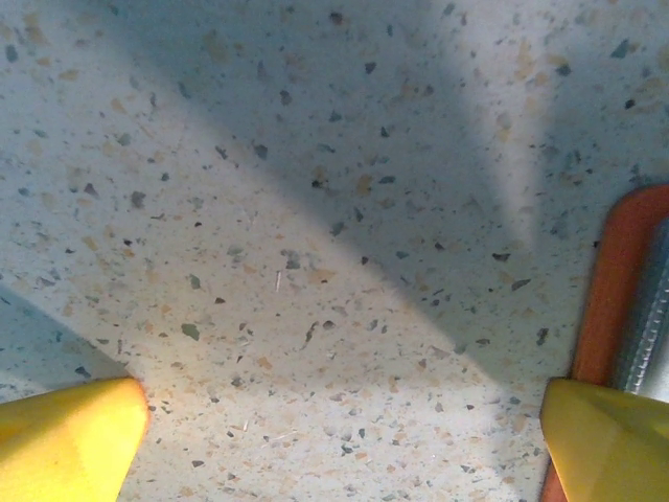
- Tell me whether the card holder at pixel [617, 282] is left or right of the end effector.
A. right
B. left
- A. right
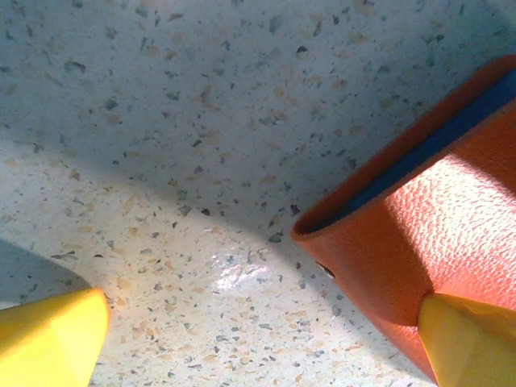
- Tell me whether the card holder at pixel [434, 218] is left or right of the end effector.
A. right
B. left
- A. right
